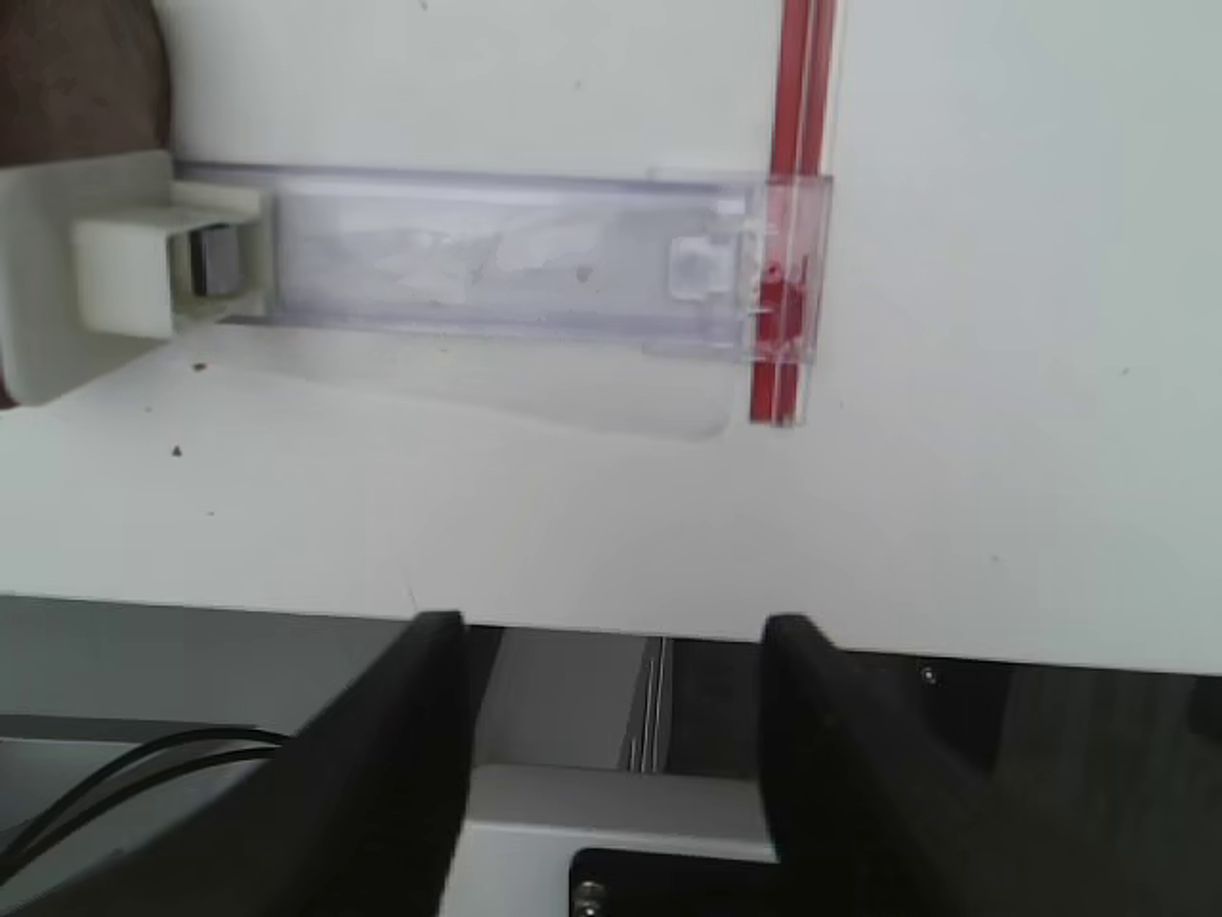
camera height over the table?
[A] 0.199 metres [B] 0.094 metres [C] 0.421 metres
A
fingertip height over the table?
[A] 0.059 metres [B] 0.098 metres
B
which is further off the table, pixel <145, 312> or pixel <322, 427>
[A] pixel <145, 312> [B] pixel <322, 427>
A
